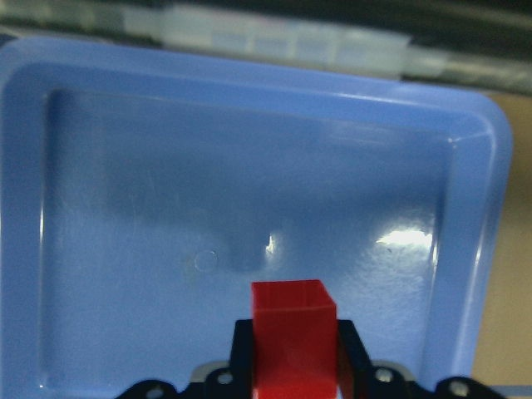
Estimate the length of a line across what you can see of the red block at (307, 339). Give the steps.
True size ≈ 3.1 cm
Edges: (254, 340), (337, 339)
Size in the image = sqrt((337 - 254)^2 + (340 - 339)^2) = 83 px
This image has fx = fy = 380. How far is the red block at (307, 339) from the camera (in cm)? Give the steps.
Depth = focal length * true size / size in the image = 380 * 3.1 / 83 = 14.2 cm
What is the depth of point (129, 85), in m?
0.220
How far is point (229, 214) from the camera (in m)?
0.246
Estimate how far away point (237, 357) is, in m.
0.126
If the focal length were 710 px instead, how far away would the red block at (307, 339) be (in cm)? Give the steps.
Depth = focal length * true size / size in the image = 710 * 3.1 / 83 = 26.5 cm
